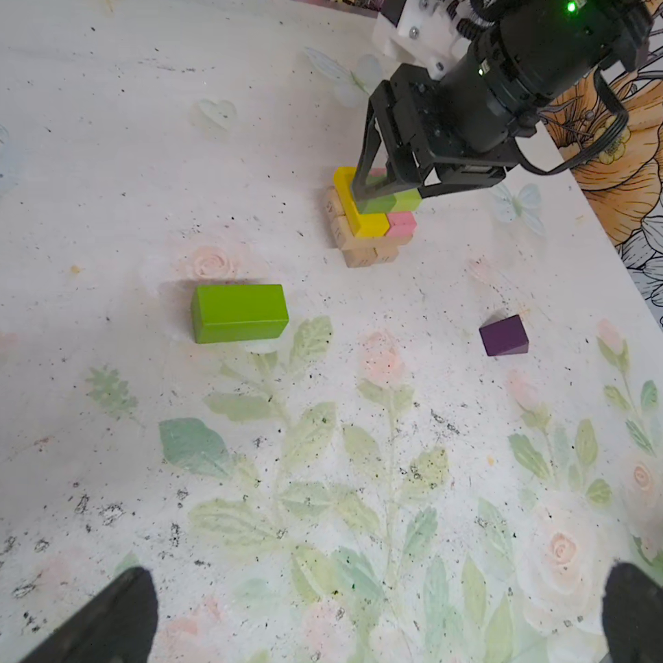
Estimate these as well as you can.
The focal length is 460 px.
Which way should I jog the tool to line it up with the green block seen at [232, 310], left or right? left
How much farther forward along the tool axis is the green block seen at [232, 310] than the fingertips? roughly 9.0 in
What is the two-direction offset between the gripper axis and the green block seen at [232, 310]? left by 3.9 in and down by 1.7 in
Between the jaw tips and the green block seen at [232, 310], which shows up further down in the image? the jaw tips
